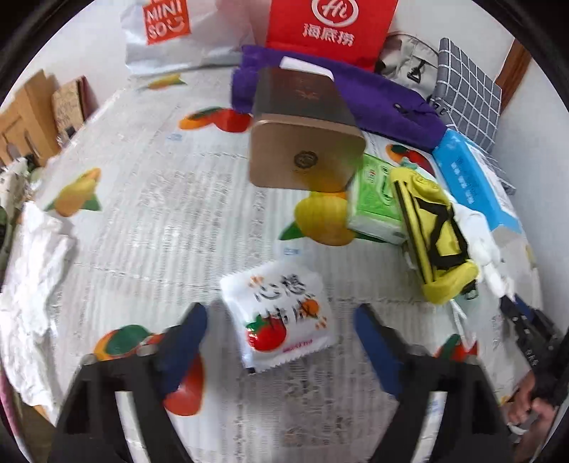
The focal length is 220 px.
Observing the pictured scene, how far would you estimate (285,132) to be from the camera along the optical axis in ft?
0.407

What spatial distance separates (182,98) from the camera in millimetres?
222

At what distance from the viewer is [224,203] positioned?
0.158m

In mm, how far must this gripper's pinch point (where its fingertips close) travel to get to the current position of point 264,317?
27

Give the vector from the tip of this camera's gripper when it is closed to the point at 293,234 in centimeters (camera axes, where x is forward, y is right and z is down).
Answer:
(2.4, 0.9, -4.4)

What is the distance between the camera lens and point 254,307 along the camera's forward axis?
10.6 cm

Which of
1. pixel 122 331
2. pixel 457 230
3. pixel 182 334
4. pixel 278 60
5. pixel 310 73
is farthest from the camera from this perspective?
pixel 278 60

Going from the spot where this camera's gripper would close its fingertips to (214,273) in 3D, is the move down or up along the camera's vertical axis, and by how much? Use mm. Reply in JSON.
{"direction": "up", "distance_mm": 18}

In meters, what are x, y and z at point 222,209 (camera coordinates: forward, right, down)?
(0.155, -0.043, -0.028)

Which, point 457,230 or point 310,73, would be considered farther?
point 310,73

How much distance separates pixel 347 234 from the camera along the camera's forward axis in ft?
0.530

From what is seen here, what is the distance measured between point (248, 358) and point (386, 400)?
10.1 cm

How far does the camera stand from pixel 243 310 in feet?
0.348

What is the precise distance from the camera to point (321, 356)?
0.395 feet

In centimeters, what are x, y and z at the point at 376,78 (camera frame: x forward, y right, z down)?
(30.7, 18.9, -33.6)

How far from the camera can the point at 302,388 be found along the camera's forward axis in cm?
11.0

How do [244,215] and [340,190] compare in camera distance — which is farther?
[340,190]

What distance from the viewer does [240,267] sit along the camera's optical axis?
0.452ft

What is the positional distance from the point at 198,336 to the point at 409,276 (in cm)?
15.7

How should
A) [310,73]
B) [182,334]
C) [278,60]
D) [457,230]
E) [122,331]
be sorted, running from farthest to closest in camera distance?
[278,60], [310,73], [457,230], [122,331], [182,334]

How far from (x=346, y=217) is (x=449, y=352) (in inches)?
5.93

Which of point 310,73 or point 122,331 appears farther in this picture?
point 310,73

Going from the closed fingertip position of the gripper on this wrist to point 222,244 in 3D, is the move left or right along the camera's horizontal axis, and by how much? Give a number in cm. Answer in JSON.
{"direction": "left", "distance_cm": 3.9}

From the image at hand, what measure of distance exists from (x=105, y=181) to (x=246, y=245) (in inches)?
6.25

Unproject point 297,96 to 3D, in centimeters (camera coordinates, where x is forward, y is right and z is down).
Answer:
(13.5, 1.2, -11.3)

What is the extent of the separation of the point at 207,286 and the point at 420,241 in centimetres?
14.3

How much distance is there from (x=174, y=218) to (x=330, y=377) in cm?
15.1
